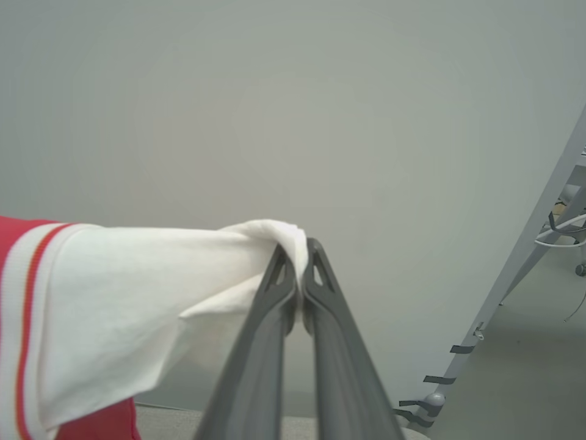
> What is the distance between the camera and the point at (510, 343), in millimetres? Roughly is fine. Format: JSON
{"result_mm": 1271}
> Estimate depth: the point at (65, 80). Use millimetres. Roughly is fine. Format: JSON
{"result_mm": 341}
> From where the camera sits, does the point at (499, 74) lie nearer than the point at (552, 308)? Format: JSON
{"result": true}
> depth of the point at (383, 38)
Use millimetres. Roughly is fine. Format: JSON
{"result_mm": 321}
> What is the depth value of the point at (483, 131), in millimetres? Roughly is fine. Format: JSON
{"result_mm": 361}
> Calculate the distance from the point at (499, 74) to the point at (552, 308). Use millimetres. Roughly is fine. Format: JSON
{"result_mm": 1751}
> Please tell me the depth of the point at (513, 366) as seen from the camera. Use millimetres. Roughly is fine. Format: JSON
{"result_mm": 1155}
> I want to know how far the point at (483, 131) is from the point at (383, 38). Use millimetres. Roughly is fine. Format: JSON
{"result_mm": 165}
